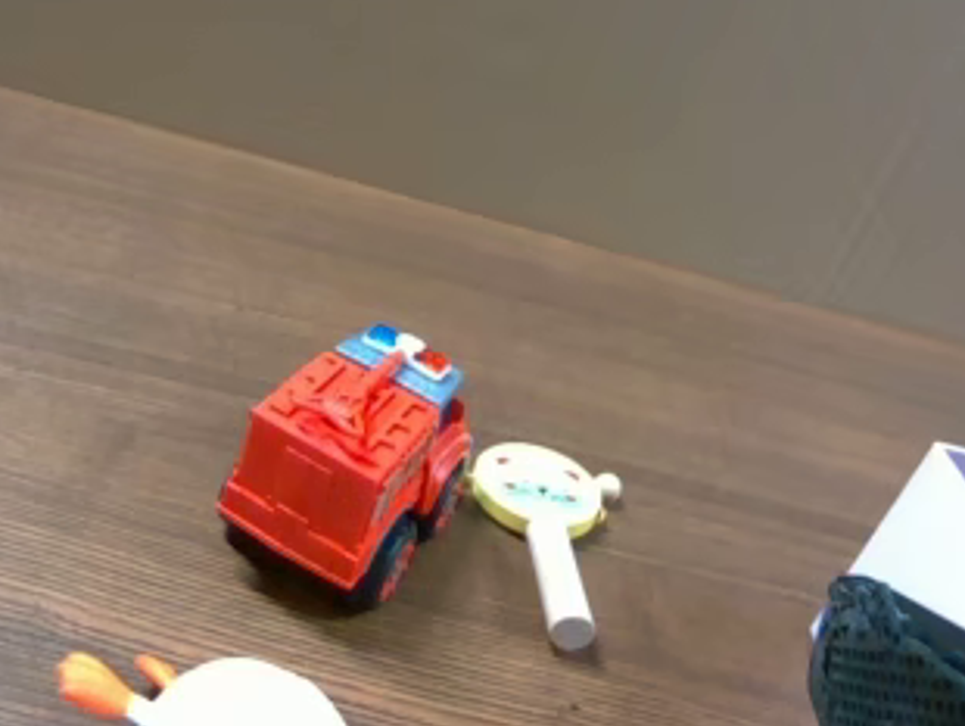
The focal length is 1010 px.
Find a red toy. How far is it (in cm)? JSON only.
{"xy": [356, 447], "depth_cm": 29.8}
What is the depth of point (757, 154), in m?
0.588
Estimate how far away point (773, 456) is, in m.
0.470
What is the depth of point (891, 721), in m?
0.082
